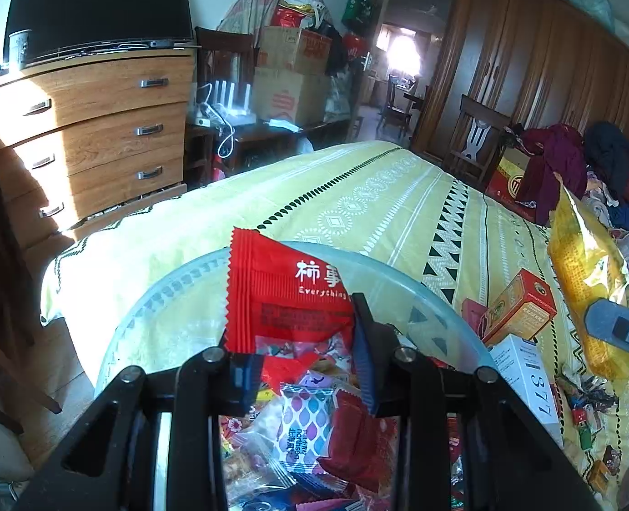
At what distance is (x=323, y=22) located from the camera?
1350mm

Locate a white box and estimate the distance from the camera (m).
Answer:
(527,377), 0.214 m

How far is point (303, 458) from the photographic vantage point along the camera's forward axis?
15.2 cm

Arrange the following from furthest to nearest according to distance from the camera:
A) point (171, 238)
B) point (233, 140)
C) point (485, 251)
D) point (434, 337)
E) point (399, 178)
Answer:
1. point (233, 140)
2. point (399, 178)
3. point (485, 251)
4. point (171, 238)
5. point (434, 337)

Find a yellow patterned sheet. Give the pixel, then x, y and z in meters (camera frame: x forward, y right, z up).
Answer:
(378, 200), at (0.717, 0.170, 0.144)

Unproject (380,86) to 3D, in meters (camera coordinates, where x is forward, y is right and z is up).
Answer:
(3.596, 1.021, 2.532)

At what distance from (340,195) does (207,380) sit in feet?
2.13

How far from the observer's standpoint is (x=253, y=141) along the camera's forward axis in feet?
4.07

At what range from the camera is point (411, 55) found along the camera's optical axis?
2.96 meters

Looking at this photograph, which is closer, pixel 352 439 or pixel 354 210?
pixel 352 439

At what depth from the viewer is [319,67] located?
4.764 ft

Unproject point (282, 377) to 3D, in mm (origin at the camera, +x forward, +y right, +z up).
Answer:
(208, -25, -97)

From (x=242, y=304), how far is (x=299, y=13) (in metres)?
1.83

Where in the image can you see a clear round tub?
(400, 277)

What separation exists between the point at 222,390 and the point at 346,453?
5.00 inches

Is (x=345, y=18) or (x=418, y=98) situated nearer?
(x=345, y=18)

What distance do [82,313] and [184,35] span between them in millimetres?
1157

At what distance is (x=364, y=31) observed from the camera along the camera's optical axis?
6.234 ft

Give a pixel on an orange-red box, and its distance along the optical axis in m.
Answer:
[519,309], 0.332 m

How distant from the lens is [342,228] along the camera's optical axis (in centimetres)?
57.1

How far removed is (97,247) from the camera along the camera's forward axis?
335mm

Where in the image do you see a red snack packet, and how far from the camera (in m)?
(282, 291), 0.094 m
